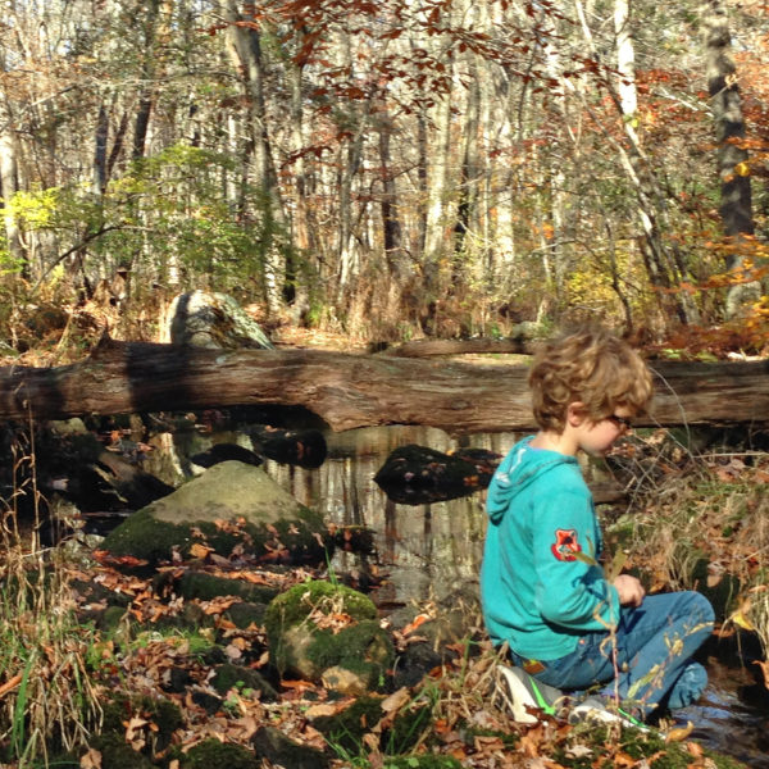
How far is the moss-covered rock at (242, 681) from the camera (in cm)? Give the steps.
Edges: (209, 680), (275, 691)
Physical size ≈ 31.8 cm
Size in pixels = √((275 - 209)² + (691 - 680)²) = 67 px
Focal length ≈ 1040 px
Depth = focal length · physical size / size in pixels = 1040 · 31.8 / 67 = 493.6 cm
